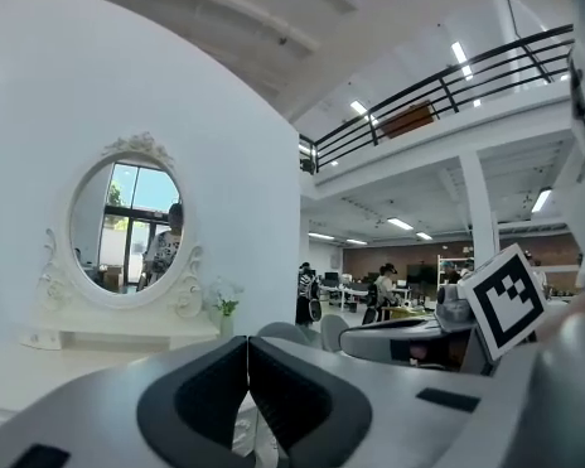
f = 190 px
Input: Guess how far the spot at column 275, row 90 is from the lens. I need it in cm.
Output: 393.2 cm.
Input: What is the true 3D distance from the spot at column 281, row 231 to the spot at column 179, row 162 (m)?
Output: About 0.620 m, straight-line.
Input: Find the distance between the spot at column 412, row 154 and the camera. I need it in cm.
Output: I'd estimate 235.7 cm.
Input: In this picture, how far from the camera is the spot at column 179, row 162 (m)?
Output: 0.674 m, roughly.
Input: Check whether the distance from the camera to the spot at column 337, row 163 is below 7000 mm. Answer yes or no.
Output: yes
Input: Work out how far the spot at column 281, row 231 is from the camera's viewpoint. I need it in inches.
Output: Roughly 41.3 in from the viewpoint.
